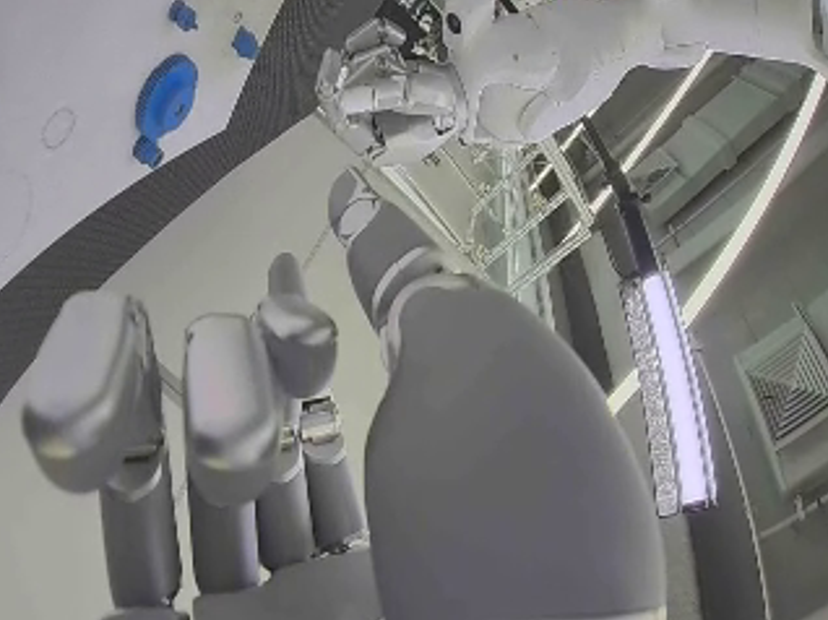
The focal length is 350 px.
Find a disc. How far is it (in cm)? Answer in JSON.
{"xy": [165, 97], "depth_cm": 21.9}
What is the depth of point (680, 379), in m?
0.475
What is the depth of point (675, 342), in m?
0.492
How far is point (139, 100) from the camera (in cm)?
20.7
